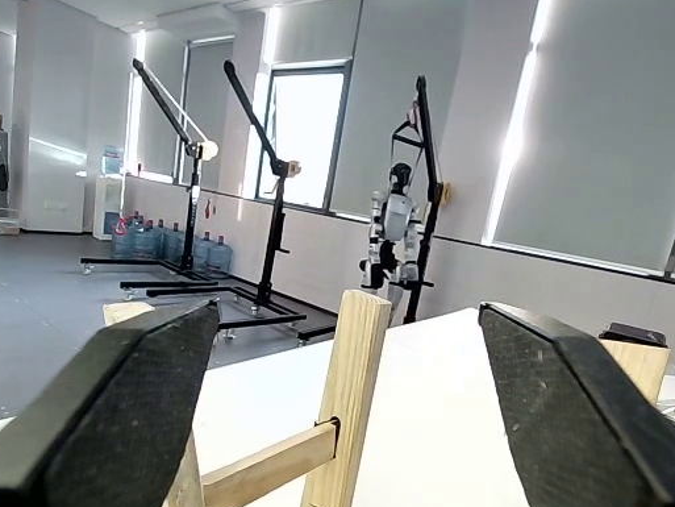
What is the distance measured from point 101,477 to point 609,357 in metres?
0.092

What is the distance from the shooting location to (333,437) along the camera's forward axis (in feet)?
0.694

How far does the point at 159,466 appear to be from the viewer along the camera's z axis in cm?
6.9

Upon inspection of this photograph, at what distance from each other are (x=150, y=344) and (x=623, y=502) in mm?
77

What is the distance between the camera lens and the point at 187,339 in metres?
0.078

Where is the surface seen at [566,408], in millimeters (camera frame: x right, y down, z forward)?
(37, 25, 62)

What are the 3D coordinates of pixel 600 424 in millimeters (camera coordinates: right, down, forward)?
(39, 26, 56)

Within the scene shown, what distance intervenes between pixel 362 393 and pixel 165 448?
6.23 inches

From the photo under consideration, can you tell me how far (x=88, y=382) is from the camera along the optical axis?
0.235 ft

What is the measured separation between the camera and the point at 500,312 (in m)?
0.084

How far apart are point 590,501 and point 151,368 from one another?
7.4 centimetres

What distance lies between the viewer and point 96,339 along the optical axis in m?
0.073

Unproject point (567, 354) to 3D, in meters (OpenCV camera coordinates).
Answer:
(0.038, 0.017, 0.063)

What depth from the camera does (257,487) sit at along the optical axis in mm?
180

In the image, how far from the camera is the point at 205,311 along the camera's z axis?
0.282 ft

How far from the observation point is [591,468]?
0.191 feet
